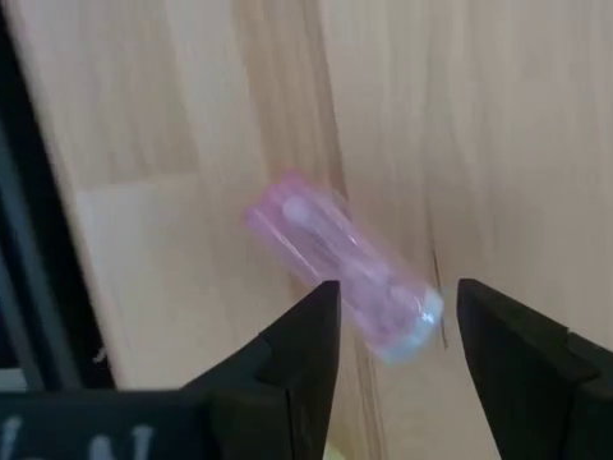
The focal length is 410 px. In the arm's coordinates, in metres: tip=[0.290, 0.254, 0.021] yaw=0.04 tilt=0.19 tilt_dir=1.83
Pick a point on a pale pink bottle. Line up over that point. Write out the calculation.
Pale pink bottle: at (336, 261)
Going straight down, the gripper lands at: (395, 276)
Error right in the image: about -0.019 m
Error up in the image: about 0.005 m
Image right, in the arm's axes = (cos(yaw), sin(yaw)) = (cos(0.04), sin(0.04)) = (0.999, 0.040)
Image up, in the arm's axes = (-sin(yaw), cos(yaw)) = (-0.040, 0.999)
Move = error right * image right + error up * image up = -0.019 * (0.999, 0.040) + 0.005 * (-0.040, 0.999) = (-0.019, 0.004) m
Goal = tip + move = (0.290, 0.254) + (-0.019, 0.004) = (0.271, 0.258) m
Length of the move = sqrt((-0.019)^2 + 0.004^2) = 0.019 m
Lined up already (within 0.02 m)? 0.019 < 0.02, so yes
